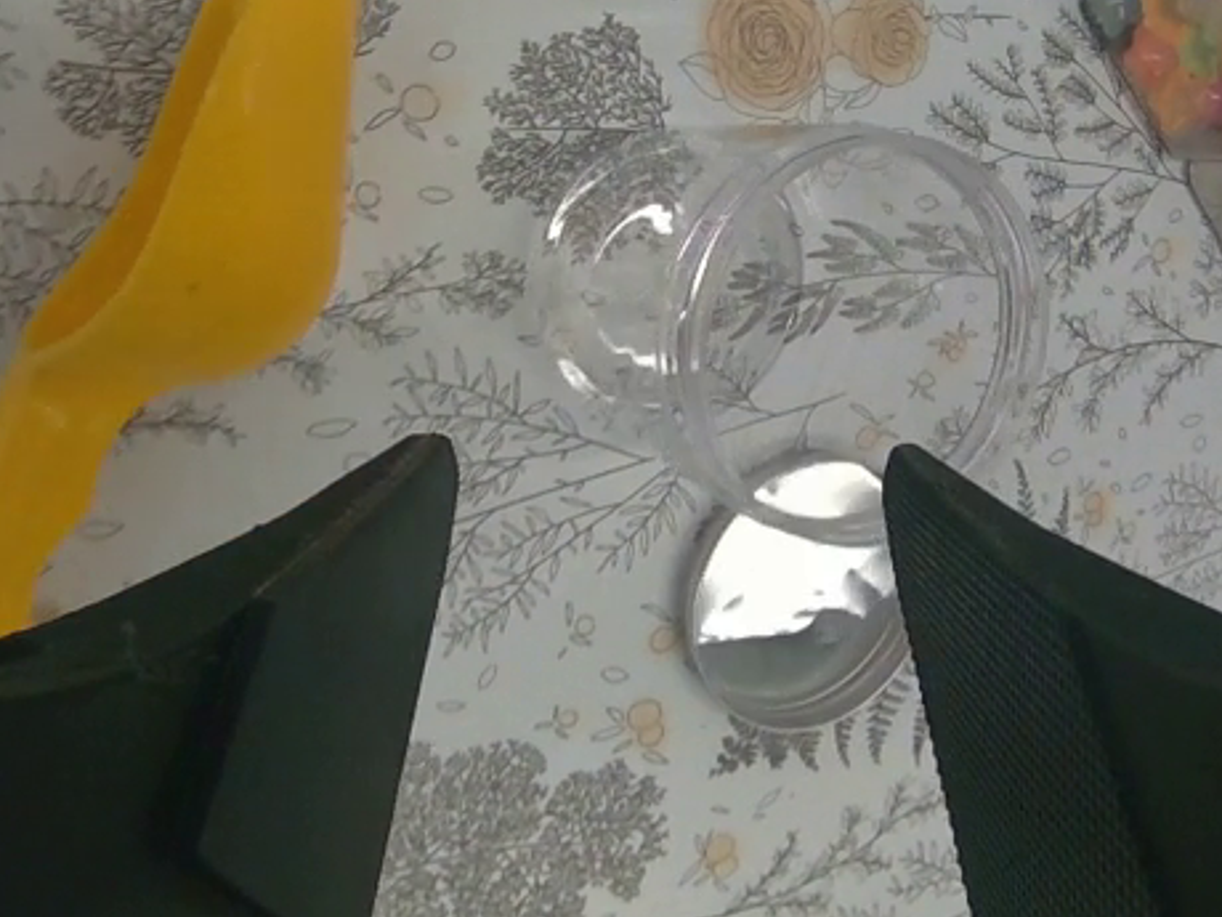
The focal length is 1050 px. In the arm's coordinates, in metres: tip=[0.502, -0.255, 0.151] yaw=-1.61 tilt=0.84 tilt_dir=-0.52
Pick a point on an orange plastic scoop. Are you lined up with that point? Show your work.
Orange plastic scoop: pixel (208, 267)
Spot straight below the gripper: (430, 332)
Error right in the picture ≈ -0.055 m
Error up in the picture ≈ 0.024 m
Picture right, in the arm's axes = (cos(yaw), sin(yaw)) = (cos(-1.61), sin(-1.61)) = (-0.039, -0.999)
Picture up, in the arm's axes = (-sin(yaw), cos(yaw)) = (0.999, -0.039)
Move = error right × picture right + error up × picture up = -0.055 × (-0.039, -0.999) + 0.024 × (0.999, -0.039) = (0.026, 0.054) m
Target = tip + move = (0.502, -0.255) + (0.026, 0.054) = (0.528, -0.201) m
Length of the move = √(0.026² + 0.054²) = 0.060 m
Lined up (within 0.02 m)? 0.060 ≥ 0.02, so no
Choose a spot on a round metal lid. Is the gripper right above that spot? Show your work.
Round metal lid: pixel (792, 620)
Spot straight below the gripper: (430, 332)
Error right in the picture ≈ 0.110 m
Error up in the picture ≈ -0.098 m
Picture right, in the arm's axes = (cos(yaw), sin(yaw)) = (cos(-1.61), sin(-1.61)) = (-0.039, -0.999)
Picture up, in the arm's axes = (-sin(yaw), cos(yaw)) = (0.999, -0.039)
Move = error right × picture right + error up × picture up = 0.110 × (-0.039, -0.999) + (-0.098) × (0.999, -0.039) = (-0.102, -0.106) m
Target = tip + move = (0.502, -0.255) + (-0.102, -0.106) = (0.400, -0.361) m
Length of the move = √((-0.102)² + (-0.106)²) = 0.147 m
Lined up (within 0.02 m)? 0.147 ≥ 0.02, so no
